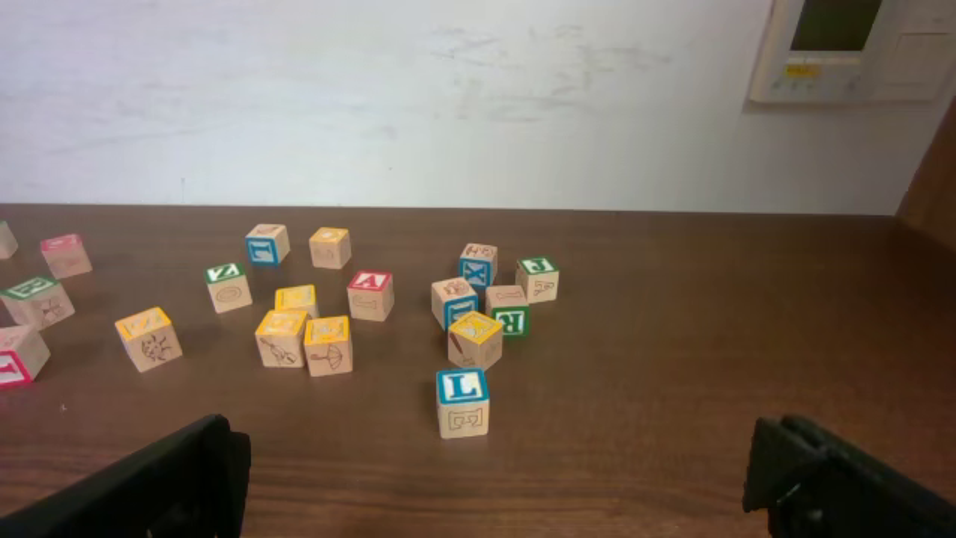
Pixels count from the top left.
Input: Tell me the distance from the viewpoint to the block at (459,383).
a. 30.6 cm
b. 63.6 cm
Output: a
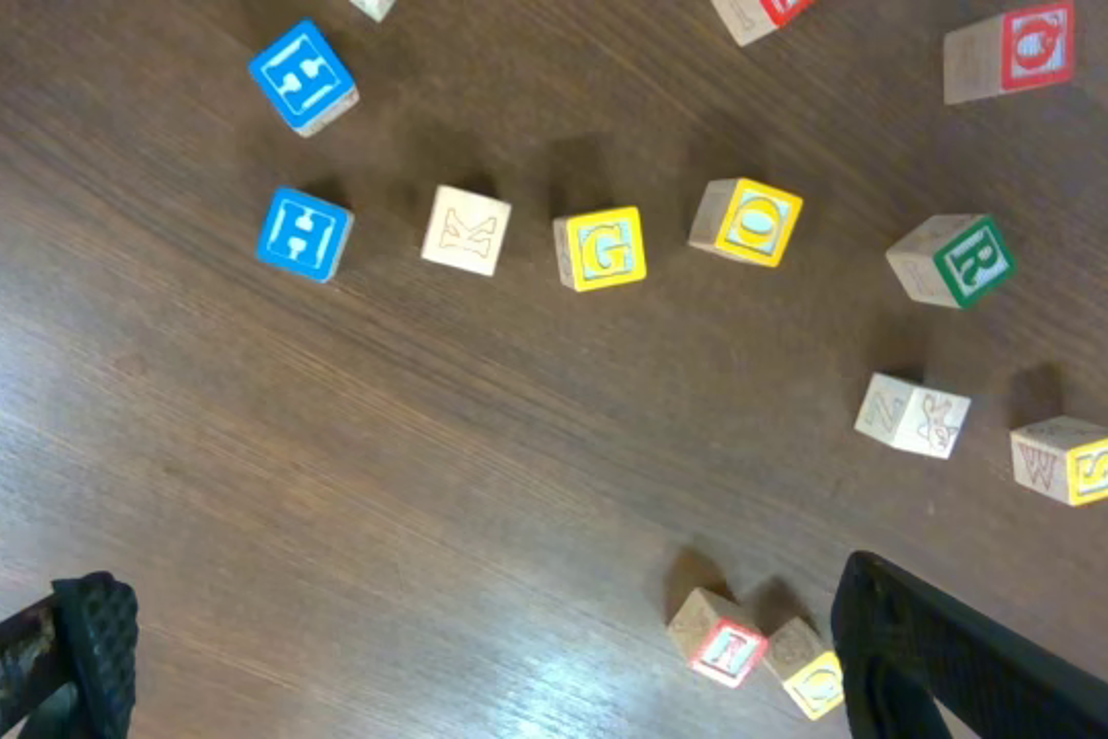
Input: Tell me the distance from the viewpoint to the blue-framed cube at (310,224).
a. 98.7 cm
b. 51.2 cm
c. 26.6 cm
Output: c
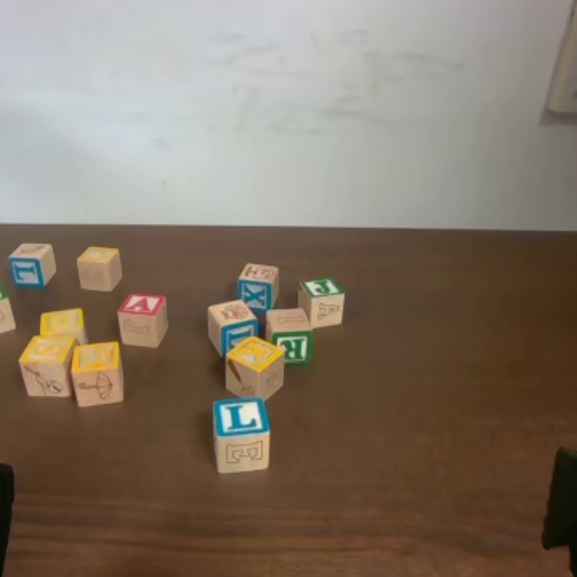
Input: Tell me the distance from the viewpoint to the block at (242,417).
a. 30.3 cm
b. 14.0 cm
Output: a
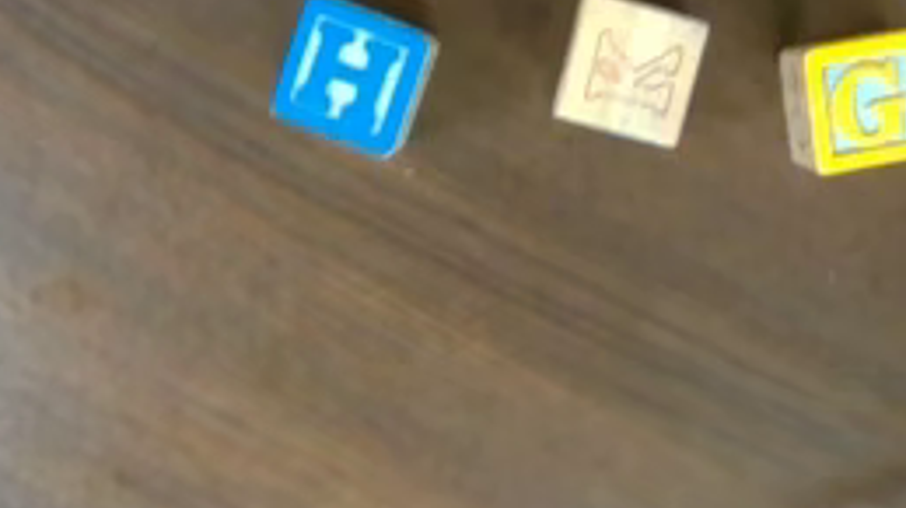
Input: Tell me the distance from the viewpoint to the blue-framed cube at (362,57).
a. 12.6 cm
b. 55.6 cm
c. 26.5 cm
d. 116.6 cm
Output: c
